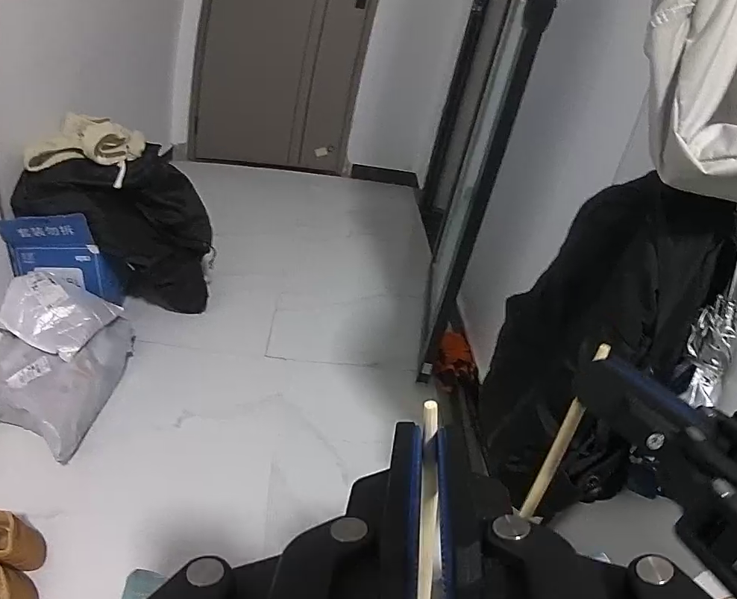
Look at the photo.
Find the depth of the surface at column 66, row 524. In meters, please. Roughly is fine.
Close to 0.67 m.
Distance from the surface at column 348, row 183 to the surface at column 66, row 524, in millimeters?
Roughly 1980 mm.
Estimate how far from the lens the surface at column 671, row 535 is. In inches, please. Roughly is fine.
That's 16 in.
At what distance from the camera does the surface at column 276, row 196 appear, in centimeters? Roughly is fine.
Somewhere near 204 cm.
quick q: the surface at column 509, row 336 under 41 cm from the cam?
no
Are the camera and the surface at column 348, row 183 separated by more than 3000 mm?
no
